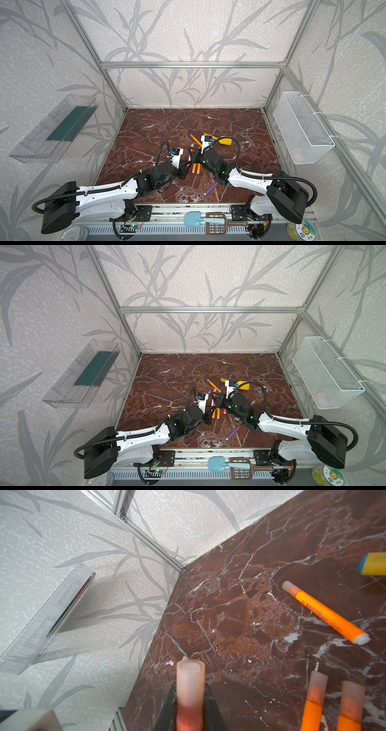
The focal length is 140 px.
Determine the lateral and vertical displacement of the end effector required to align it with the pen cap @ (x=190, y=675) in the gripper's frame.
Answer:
Shift it 0.2 centimeters right and 3.1 centimeters up.
